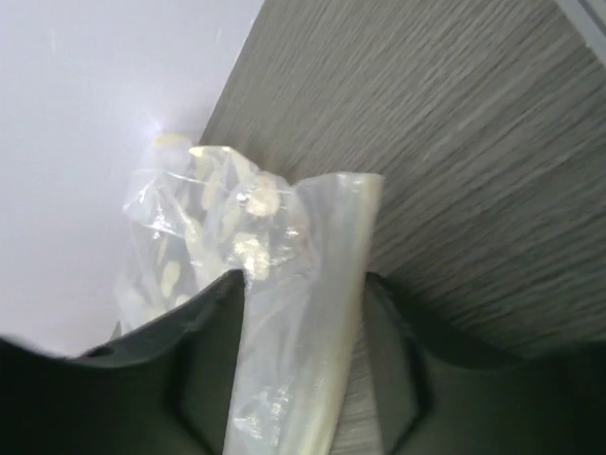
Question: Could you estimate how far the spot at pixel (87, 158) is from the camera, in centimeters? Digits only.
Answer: 31.3

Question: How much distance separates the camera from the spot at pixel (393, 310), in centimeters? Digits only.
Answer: 10.0

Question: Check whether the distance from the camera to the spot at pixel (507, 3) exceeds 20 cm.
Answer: no

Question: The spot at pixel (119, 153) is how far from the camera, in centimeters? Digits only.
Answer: 31.6

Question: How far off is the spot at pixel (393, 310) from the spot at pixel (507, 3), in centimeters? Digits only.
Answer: 9.2

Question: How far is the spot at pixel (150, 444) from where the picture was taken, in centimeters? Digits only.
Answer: 6.7

